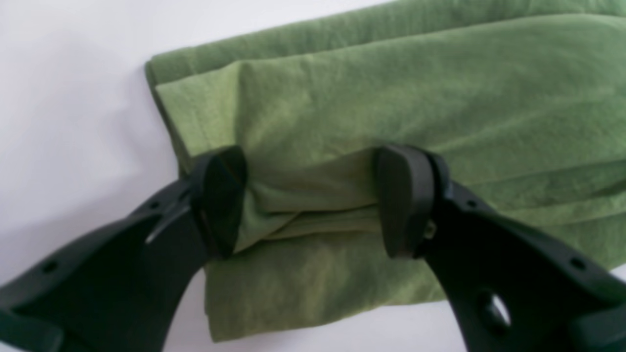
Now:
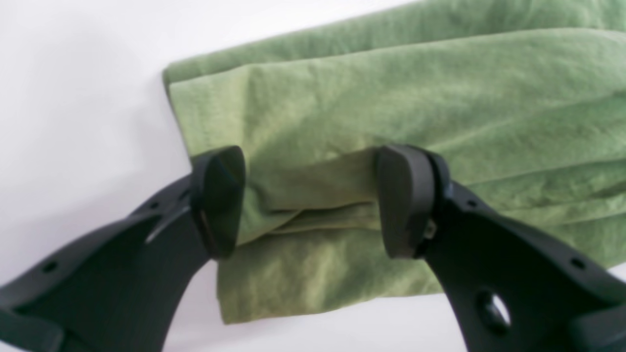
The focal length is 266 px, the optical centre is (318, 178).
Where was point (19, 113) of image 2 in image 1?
out of view
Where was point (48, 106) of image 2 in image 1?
out of view
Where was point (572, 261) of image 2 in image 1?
on the gripper
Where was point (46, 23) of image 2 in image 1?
out of view
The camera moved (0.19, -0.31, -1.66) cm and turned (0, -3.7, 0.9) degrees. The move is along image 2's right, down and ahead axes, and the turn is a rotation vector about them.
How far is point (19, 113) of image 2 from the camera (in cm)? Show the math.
Match in image 1: out of view, so can't triangulate
Estimated depth: about 14.6 cm
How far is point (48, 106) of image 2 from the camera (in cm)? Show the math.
Match in image 1: out of view, so can't triangulate
Estimated depth: about 14.5 cm
